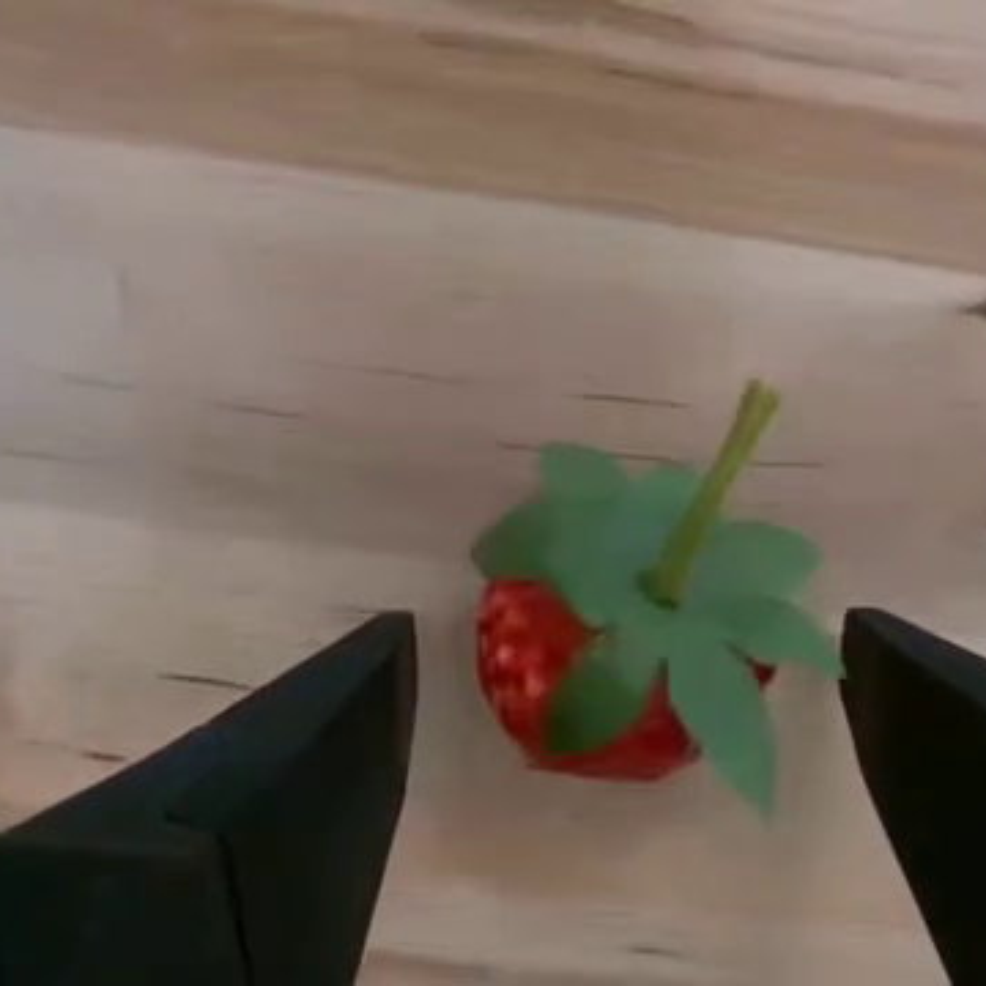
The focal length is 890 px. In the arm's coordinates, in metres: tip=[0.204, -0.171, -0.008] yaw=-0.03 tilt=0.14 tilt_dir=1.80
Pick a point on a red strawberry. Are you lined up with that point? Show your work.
Red strawberry: pixel (535, 634)
Going straight down, the gripper lands at: (643, 644)
Gap right in the picture ≈ -0.013 m
Gap up in the picture ≈ 0.006 m
Picture right, in the arm's axes = (cos(yaw), sin(yaw)) = (cos(-0.03), sin(-0.03)) = (1.000, -0.030)
Picture up, in the arm's axes = (-sin(yaw), cos(yaw)) = (0.030, 1.000)
Move = gap right × picture right + gap up × picture up = -0.013 × (1.000, -0.030) + 0.006 × (0.030, 1.000) = (-0.013, 0.006) m
Target = tip + move = (0.204, -0.171) + (-0.013, 0.006) = (0.191, -0.165) m
Distance to move = √((-0.013)² + 0.006²) = 0.014 m
Lined up (within 0.02 m)? 0.014 < 0.02, so yes
